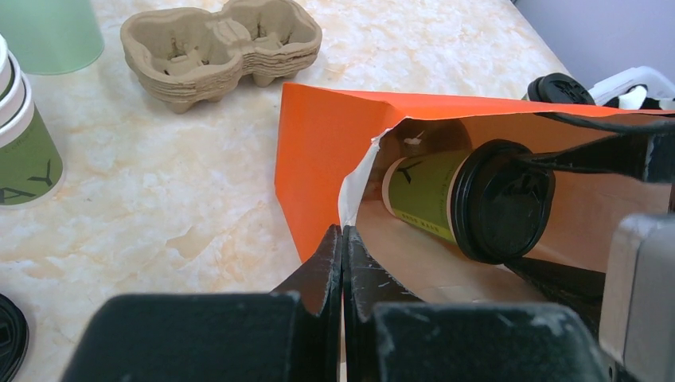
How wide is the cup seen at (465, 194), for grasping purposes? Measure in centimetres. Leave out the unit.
11.0
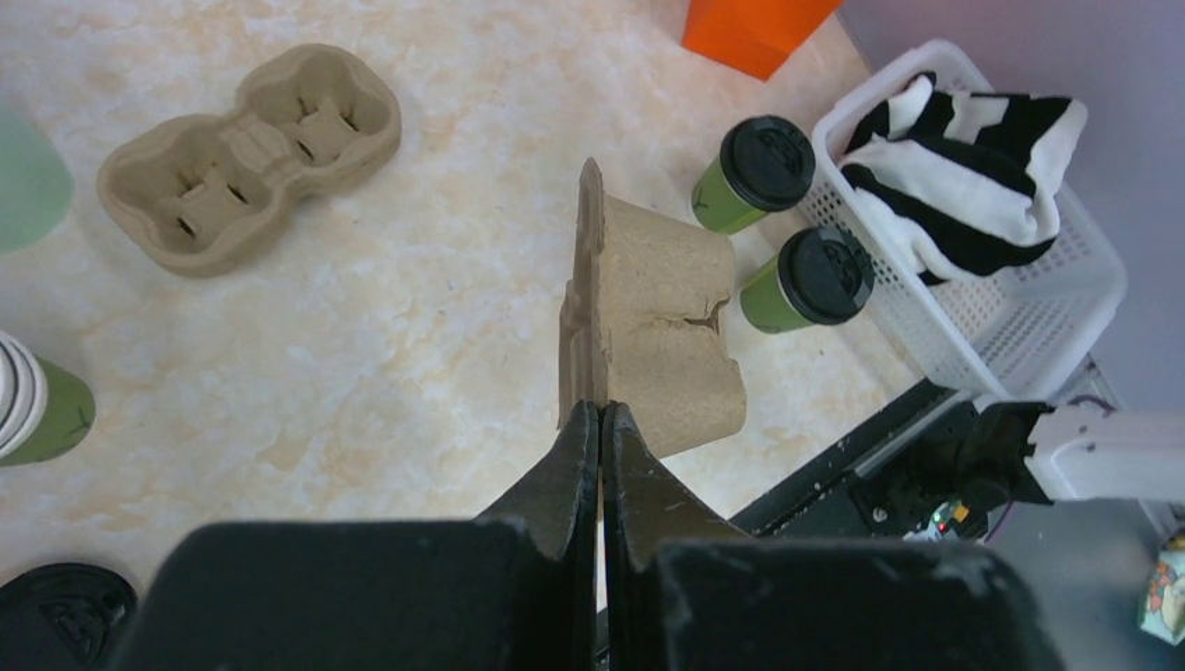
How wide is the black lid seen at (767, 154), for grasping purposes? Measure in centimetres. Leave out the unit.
8.6
